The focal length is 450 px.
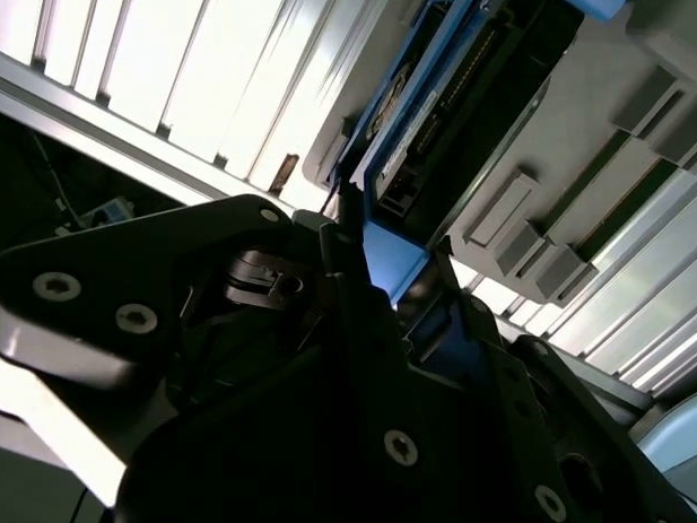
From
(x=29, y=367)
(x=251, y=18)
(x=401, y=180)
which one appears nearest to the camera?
(x=29, y=367)

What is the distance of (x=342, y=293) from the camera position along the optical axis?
90mm

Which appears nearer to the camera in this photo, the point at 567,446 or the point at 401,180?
the point at 567,446

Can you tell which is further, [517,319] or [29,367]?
[517,319]

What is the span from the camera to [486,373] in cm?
9.1

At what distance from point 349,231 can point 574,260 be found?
0.228m

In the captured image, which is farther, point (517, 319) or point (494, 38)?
point (517, 319)

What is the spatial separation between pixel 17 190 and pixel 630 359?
1.406 meters

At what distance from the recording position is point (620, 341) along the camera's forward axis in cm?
35.4

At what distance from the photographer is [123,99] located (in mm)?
273

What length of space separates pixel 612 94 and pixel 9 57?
1.168 feet

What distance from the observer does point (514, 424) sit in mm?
78

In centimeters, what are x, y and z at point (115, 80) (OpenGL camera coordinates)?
(-14.1, 11.0, -26.8)

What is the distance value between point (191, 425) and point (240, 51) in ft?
0.814

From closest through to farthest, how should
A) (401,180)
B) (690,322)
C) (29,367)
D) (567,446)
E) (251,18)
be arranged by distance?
(29,367), (567,446), (401,180), (251,18), (690,322)

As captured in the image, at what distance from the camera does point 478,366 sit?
95 millimetres

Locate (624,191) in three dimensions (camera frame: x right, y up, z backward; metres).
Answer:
(0.176, 0.045, -0.283)

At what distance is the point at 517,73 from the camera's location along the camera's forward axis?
0.117 m

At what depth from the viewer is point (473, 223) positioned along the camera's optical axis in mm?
297

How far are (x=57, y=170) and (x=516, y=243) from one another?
1.238 meters

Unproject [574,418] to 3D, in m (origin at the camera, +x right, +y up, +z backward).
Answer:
(0.052, -0.036, -0.102)

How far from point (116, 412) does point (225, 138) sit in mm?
247

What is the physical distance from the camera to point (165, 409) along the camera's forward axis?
67 mm
